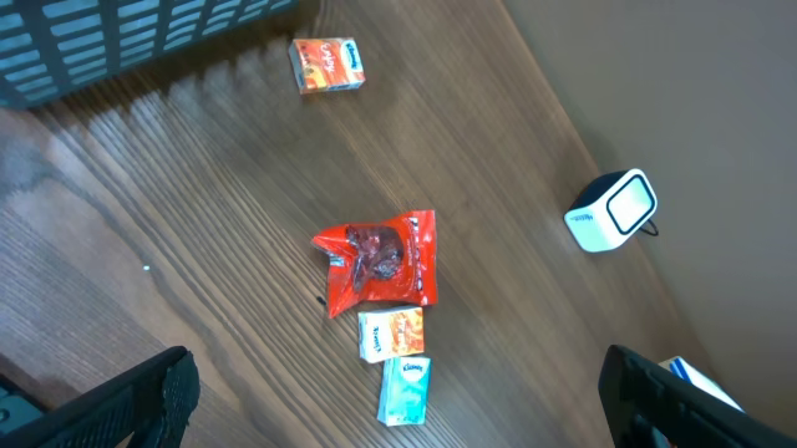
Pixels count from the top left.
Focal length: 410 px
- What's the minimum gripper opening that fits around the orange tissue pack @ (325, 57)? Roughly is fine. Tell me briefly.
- 3 inches, roughly.
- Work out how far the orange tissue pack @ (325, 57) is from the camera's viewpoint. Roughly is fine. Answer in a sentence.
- The camera is 17 inches from the orange tissue pack @ (325, 57).
